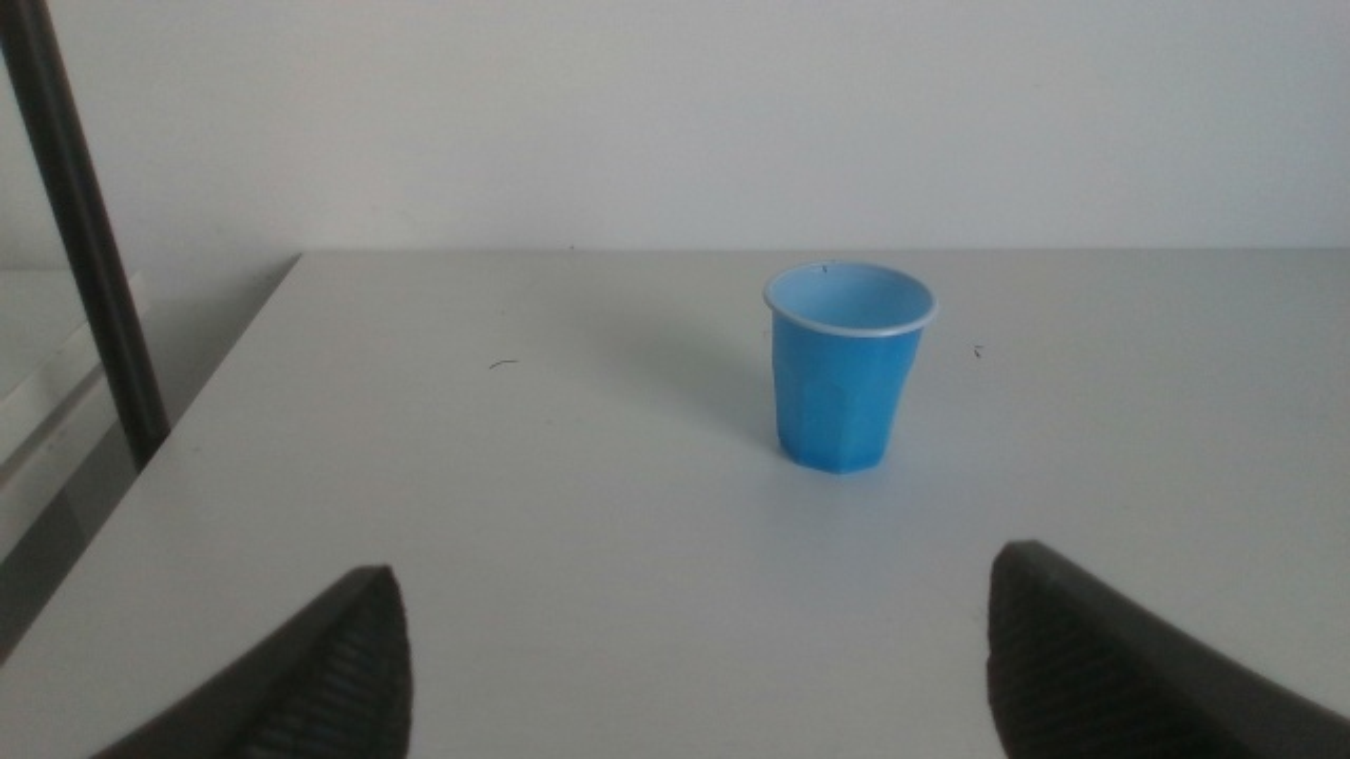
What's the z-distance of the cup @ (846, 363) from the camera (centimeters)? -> 37.9 cm
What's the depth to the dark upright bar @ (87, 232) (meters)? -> 0.395 m
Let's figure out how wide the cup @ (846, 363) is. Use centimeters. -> 5.7 cm
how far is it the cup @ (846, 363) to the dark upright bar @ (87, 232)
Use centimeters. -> 31.6 cm
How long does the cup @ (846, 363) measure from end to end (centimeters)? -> 9.3 cm
